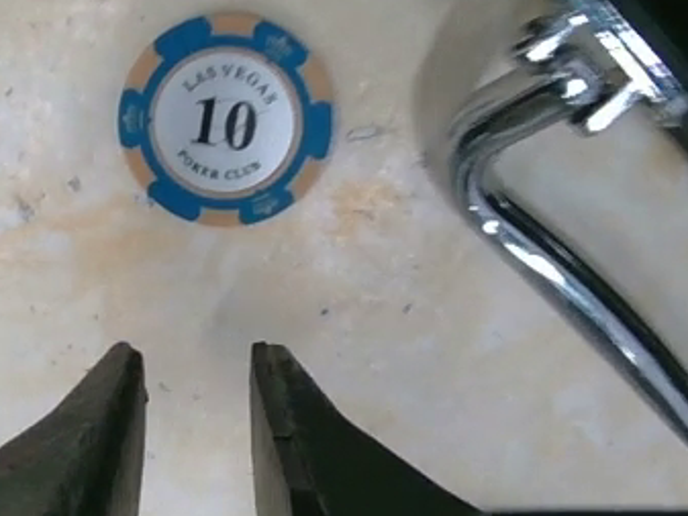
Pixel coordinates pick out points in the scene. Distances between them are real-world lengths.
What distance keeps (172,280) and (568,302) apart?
7.7 centimetres

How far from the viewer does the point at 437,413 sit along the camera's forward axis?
0.19 metres

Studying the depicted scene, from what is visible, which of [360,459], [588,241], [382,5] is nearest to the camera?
[360,459]

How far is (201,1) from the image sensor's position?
0.514 feet

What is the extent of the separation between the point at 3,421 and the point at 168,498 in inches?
1.53

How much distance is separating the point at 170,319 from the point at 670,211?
0.333 feet

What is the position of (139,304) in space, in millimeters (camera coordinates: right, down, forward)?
(-41, 9, 173)

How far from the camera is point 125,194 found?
16.6 cm

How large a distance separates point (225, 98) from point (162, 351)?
0.05 meters

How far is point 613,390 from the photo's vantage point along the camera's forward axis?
0.640 ft

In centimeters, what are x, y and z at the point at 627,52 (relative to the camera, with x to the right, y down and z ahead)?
(4.1, -3.1, 13.7)

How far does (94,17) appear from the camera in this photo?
0.507 ft

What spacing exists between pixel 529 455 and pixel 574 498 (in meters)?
0.02

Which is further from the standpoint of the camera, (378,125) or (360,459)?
(378,125)

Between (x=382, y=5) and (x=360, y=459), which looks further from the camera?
(x=382, y=5)

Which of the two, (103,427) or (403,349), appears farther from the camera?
(403,349)

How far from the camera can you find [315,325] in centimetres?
18.0

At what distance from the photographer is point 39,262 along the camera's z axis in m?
0.17

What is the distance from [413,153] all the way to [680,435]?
0.274 ft

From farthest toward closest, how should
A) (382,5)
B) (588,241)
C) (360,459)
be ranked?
1. (588,241)
2. (382,5)
3. (360,459)

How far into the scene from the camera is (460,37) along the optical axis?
167mm

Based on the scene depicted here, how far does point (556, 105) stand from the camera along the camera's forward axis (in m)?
0.14

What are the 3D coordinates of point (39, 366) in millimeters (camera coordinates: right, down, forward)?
(-62, 22, 174)
